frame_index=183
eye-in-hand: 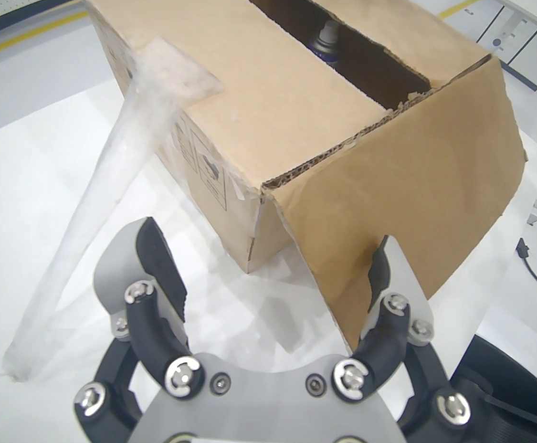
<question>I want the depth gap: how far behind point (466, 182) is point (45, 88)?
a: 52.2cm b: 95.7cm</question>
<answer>b</answer>
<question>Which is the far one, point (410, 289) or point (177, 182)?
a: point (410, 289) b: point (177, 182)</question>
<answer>b</answer>
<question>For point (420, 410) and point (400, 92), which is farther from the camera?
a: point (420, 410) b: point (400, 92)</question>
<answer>b</answer>
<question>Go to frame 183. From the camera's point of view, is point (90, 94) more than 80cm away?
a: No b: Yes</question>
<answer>a</answer>
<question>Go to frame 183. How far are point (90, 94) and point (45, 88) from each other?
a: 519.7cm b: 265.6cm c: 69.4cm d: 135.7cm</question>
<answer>d</answer>
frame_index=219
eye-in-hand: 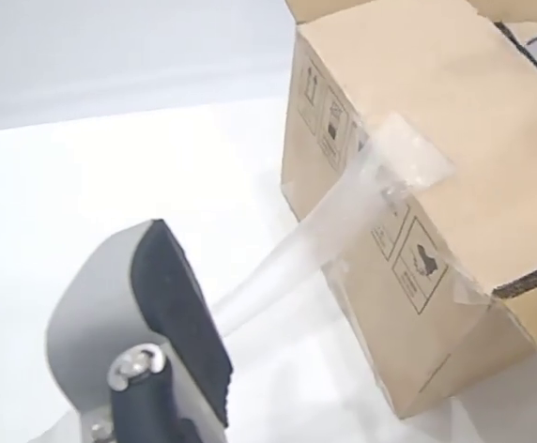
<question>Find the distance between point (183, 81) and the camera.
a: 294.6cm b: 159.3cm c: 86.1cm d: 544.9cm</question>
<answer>b</answer>
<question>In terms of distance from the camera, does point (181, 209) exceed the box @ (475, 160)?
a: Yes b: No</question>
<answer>a</answer>
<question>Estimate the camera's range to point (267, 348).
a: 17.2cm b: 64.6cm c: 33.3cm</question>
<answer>c</answer>
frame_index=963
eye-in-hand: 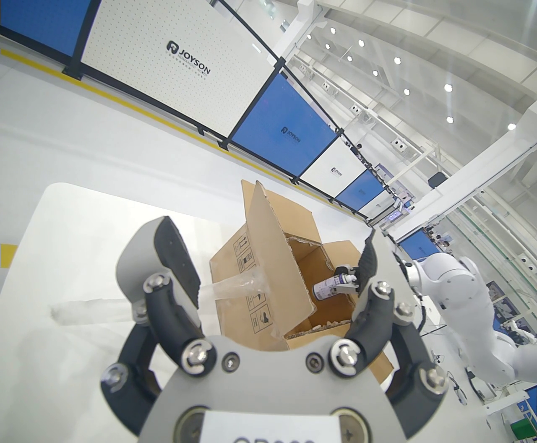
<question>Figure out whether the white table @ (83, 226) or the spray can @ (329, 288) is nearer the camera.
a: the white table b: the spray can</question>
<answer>a</answer>
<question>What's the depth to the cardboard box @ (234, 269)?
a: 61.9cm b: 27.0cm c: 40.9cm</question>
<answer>c</answer>
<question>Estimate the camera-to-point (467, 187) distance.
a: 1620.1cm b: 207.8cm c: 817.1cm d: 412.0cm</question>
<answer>d</answer>
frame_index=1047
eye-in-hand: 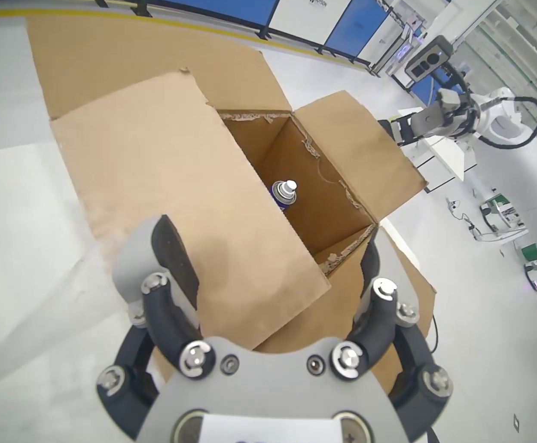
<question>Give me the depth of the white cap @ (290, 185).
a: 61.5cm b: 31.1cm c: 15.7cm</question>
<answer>b</answer>
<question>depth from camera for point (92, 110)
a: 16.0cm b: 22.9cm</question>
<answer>a</answer>
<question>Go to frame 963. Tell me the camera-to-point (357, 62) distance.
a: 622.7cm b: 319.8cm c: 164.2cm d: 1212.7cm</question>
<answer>a</answer>
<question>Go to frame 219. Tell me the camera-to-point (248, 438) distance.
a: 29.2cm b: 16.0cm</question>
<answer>a</answer>
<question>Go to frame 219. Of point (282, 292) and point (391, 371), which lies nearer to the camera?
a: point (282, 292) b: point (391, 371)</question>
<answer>b</answer>
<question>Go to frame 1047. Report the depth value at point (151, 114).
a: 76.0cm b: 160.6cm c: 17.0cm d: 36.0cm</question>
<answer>c</answer>
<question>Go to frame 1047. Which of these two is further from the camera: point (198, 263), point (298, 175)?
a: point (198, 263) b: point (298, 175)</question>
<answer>b</answer>
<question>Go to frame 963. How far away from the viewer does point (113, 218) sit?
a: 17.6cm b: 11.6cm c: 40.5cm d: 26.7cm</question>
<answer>c</answer>
